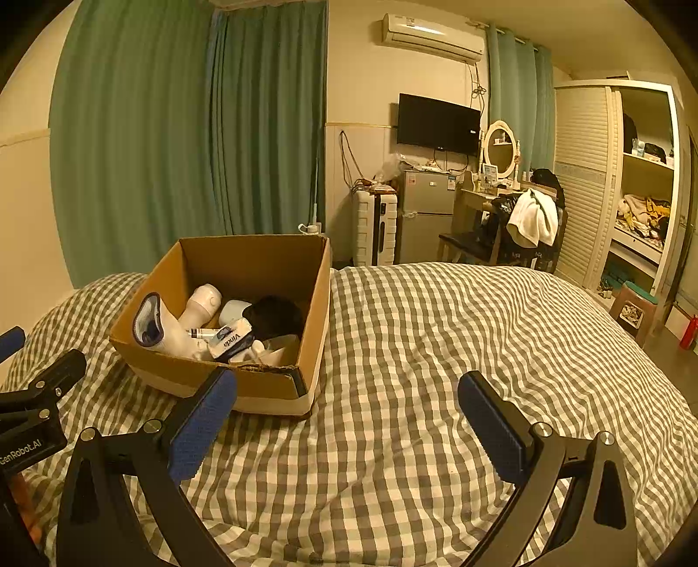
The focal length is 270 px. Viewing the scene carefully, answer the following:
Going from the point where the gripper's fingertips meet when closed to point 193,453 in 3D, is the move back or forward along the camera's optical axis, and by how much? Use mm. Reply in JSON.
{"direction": "back", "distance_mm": 67}

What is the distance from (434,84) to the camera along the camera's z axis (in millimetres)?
1655

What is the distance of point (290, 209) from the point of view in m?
2.14

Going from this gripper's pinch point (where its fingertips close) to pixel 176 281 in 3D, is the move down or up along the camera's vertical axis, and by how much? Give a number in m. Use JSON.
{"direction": "up", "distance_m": 0.052}

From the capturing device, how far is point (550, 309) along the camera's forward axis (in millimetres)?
404

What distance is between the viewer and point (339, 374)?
0.961 ft

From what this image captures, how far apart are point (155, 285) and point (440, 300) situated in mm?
394

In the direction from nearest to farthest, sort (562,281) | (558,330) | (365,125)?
(558,330) < (562,281) < (365,125)

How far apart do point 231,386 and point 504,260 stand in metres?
1.47

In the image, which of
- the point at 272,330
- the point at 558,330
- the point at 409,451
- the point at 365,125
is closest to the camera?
the point at 409,451

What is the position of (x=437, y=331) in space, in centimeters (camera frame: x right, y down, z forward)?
(11.8, 5.1, 34.3)

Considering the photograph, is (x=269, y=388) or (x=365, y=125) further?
(x=365, y=125)

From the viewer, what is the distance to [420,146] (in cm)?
191.1

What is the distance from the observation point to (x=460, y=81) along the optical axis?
1.64 m

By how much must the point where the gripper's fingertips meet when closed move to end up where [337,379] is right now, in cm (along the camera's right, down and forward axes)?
(-1.3, 5.9, 15.9)

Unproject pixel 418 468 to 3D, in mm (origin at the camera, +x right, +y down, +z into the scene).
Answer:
(57, 145, 182)

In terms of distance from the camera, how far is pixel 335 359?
0.31 meters

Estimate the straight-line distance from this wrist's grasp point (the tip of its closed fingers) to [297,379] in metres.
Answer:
0.09

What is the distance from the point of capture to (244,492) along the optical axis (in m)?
0.17

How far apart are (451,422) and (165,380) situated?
0.954 ft

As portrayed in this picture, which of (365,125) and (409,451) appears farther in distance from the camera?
(365,125)

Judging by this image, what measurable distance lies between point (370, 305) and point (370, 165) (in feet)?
6.31

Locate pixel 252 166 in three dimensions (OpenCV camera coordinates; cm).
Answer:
(-78.7, -103.3, 192.9)

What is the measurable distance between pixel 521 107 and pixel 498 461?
284.8cm

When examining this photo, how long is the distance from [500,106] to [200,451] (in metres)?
2.74

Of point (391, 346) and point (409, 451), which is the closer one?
point (409, 451)

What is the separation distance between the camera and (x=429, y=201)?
1772 millimetres
